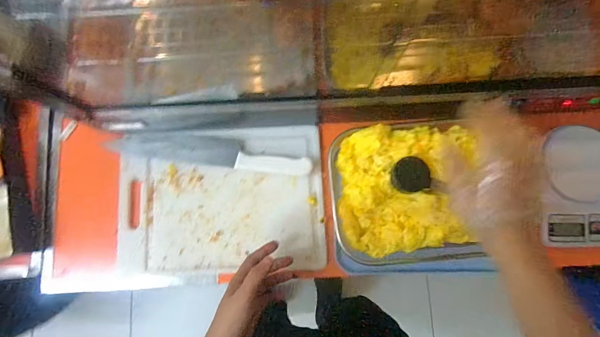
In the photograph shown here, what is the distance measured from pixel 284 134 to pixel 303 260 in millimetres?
219

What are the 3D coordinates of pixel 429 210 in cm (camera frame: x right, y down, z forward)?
(19.8, 6.5, 52.6)

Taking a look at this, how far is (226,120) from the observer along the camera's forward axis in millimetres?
602

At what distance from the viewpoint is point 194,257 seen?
1.879 ft

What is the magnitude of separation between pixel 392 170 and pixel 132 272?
46.4cm

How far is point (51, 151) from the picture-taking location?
605 millimetres

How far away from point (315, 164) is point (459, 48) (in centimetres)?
29.2

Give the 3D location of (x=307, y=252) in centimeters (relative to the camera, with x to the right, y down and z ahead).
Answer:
(1.3, 14.0, 57.1)

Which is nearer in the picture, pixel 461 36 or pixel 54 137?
pixel 461 36

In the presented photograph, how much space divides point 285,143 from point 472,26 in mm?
342

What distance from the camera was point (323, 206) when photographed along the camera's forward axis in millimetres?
588

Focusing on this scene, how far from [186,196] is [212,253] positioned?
108 millimetres

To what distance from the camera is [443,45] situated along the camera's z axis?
0.535 meters

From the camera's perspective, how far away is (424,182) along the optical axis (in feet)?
1.715

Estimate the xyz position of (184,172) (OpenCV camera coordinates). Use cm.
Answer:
(-20.1, 0.8, 58.7)

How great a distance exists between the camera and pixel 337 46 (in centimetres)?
56.4

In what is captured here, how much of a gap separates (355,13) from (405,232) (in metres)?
0.348

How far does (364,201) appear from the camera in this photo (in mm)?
522

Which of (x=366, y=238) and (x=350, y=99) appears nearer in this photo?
(x=366, y=238)

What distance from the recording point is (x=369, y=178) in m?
0.539
